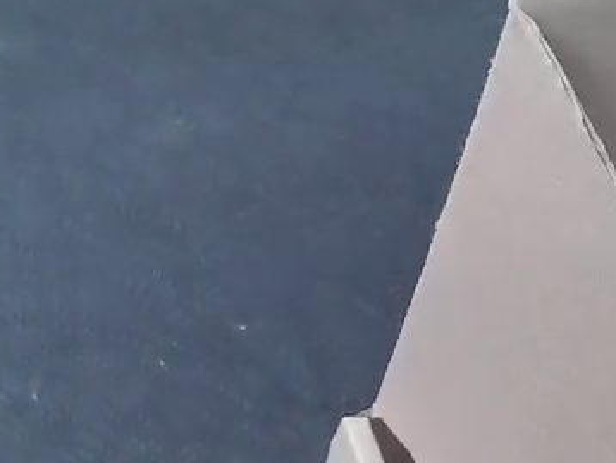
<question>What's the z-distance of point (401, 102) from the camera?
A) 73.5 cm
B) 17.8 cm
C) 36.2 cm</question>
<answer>C</answer>
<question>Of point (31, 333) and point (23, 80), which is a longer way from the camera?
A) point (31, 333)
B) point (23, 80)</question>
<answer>B</answer>
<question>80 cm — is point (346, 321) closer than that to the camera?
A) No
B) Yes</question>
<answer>B</answer>
